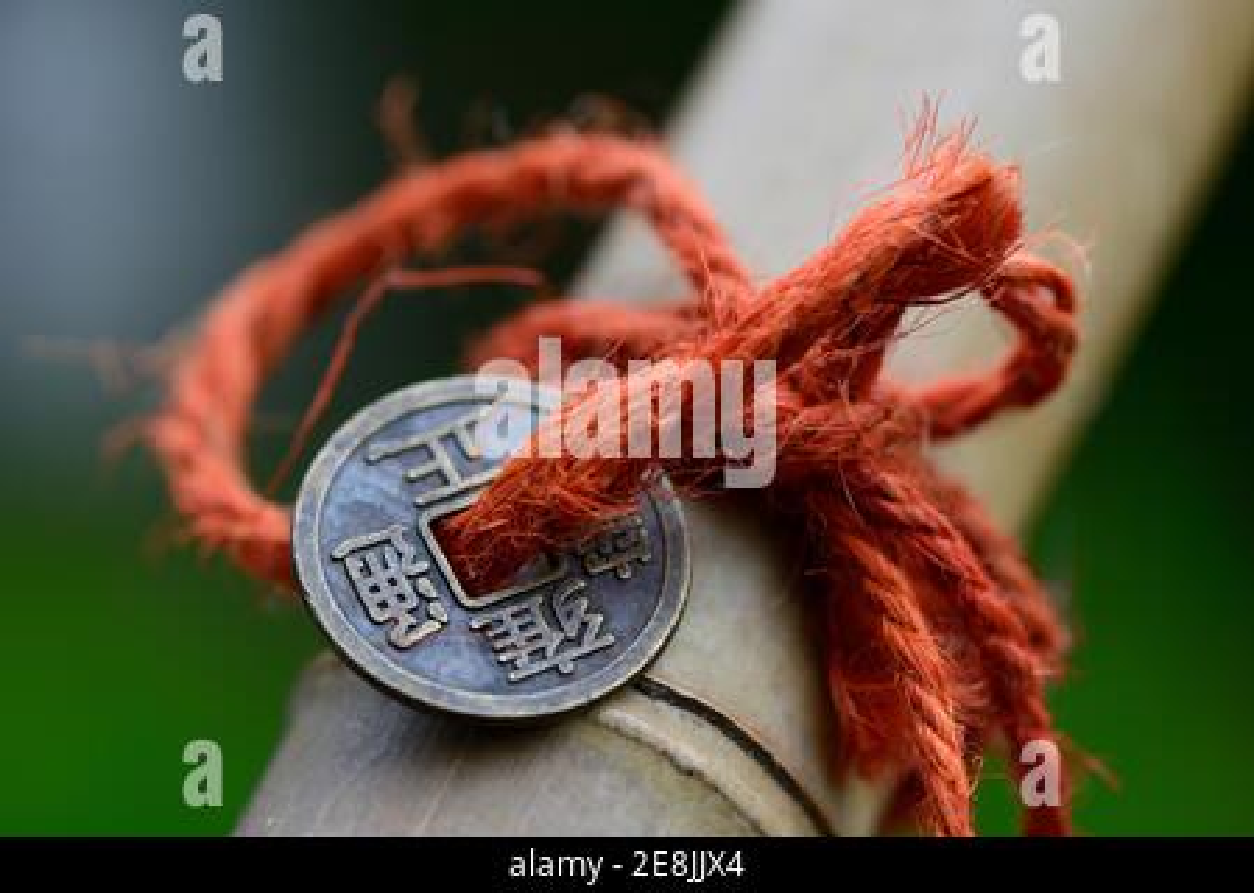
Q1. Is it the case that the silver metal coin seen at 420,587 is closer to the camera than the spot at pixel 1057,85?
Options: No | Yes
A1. Yes

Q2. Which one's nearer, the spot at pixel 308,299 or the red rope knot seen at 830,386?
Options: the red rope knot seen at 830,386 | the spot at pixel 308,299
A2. the red rope knot seen at 830,386

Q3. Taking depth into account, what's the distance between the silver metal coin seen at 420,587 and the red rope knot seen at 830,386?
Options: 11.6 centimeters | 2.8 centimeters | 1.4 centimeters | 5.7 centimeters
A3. 2.8 centimeters

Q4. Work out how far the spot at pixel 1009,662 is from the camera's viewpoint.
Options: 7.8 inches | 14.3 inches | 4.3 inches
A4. 7.8 inches

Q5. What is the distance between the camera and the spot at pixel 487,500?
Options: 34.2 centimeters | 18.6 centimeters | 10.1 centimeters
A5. 18.6 centimeters

